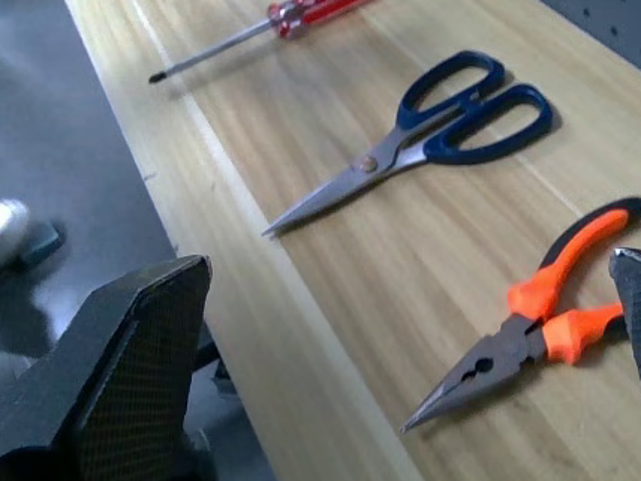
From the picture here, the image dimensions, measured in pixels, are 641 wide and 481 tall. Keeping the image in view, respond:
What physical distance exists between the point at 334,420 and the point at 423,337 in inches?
2.17

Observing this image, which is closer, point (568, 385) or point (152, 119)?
point (568, 385)

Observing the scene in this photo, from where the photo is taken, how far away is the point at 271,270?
31.6cm

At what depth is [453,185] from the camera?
0.32 metres

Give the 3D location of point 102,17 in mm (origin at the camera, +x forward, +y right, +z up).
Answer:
(498, -181, 186)

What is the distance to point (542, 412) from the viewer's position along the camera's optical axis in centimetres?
24.2

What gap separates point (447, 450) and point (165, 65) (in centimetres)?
33.6

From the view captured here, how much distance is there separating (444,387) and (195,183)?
0.20 m

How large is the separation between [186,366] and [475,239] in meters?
0.23

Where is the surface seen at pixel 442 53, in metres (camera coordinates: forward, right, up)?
(0.384, 0.080, 0.124)

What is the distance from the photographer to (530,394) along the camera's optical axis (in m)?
0.25

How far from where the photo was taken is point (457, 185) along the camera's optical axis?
0.32 metres

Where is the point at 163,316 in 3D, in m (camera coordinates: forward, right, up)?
(0.082, -0.021, -0.010)

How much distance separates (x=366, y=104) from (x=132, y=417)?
323mm

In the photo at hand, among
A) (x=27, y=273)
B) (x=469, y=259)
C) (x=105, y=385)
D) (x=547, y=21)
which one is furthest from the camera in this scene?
(x=27, y=273)

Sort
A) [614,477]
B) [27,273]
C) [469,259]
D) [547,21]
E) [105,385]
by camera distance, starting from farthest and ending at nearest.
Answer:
1. [27,273]
2. [547,21]
3. [469,259]
4. [614,477]
5. [105,385]

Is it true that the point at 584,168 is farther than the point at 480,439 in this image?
Yes

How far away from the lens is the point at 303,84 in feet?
1.30

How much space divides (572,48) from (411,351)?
0.733 ft

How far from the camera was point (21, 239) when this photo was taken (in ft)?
4.40

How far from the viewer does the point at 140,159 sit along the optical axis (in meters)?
0.39

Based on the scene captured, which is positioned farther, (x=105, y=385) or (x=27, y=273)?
(x=27, y=273)

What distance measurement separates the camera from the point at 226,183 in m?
0.36
